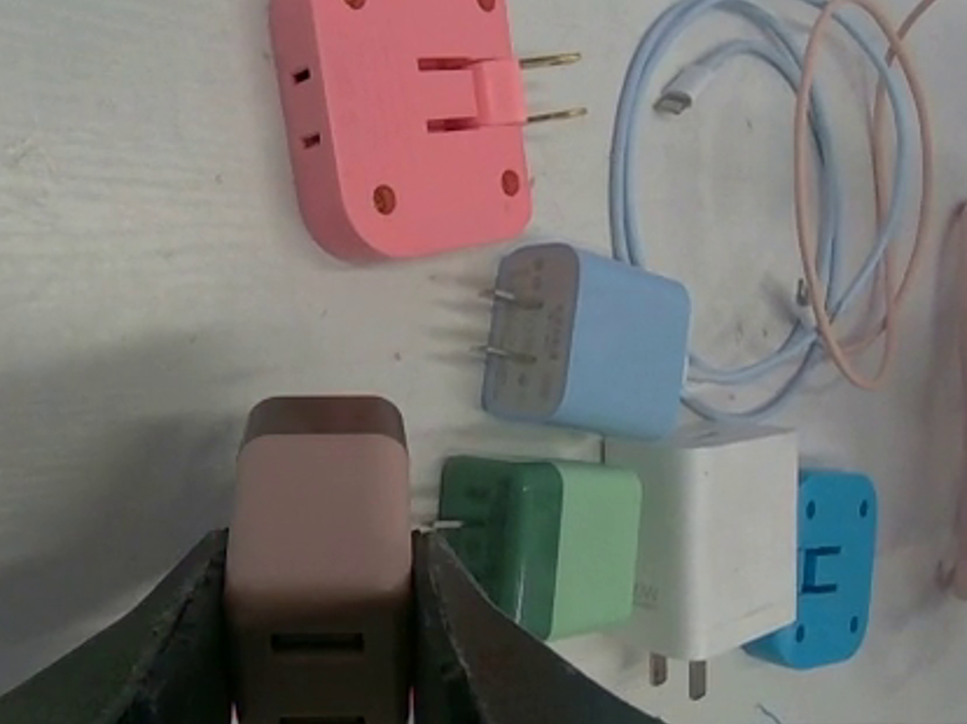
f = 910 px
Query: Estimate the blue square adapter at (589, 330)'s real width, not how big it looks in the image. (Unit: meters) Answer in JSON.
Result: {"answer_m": 0.048}
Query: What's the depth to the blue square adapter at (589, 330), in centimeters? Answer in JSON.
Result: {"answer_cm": 20.4}
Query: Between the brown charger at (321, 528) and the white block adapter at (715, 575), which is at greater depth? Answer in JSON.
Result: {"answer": "white block adapter"}
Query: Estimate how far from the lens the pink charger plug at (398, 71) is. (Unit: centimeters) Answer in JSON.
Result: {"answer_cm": 18.3}
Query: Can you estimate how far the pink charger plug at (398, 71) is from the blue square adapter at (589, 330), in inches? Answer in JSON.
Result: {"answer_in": 2.8}
